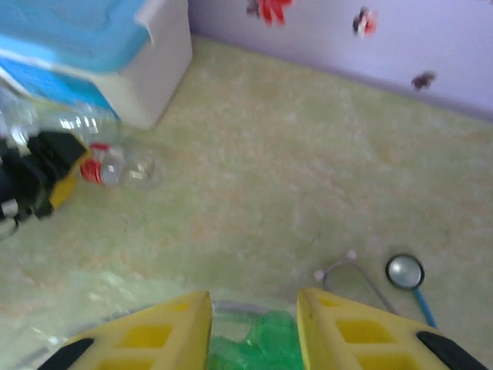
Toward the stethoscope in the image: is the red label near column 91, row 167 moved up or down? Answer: Down
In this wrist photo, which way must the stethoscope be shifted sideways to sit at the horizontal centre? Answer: Left
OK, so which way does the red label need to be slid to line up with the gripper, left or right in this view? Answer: Right
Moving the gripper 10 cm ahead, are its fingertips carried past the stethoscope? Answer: No
